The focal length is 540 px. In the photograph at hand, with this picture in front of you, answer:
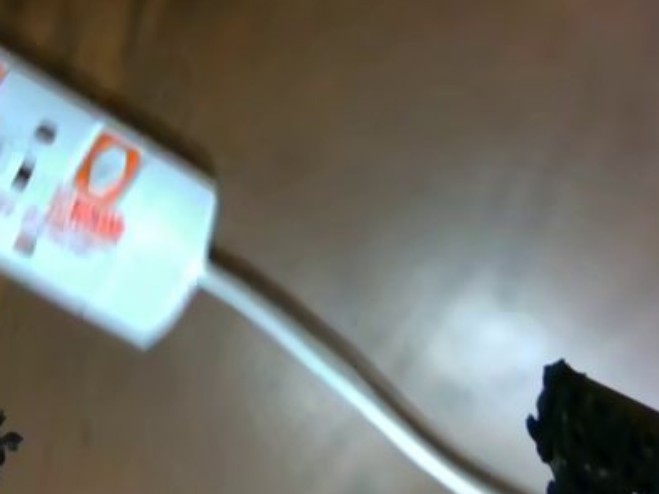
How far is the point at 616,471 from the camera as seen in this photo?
0.08 m

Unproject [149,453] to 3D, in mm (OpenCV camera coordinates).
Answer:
(-83, 95, 241)

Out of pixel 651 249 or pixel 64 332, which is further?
pixel 651 249

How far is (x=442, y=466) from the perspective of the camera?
255mm

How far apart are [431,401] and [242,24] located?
0.17 meters

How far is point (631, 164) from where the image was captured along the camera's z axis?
0.740ft

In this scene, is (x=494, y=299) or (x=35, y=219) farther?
(x=494, y=299)

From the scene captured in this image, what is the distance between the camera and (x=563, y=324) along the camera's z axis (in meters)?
0.24

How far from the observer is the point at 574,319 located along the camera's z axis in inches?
9.60

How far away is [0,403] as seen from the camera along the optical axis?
22.4 cm

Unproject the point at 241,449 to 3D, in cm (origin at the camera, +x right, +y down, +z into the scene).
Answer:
(-4.1, 9.3, 24.5)

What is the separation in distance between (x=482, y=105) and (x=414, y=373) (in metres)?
0.11

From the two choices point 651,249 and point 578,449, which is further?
point 651,249

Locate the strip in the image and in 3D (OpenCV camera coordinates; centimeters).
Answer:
(2, 164), at (-11.0, -2.8, 16.8)

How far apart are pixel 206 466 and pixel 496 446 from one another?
0.13 metres

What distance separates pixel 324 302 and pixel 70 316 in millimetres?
107

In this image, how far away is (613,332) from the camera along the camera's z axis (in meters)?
0.25

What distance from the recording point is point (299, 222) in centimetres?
21.5
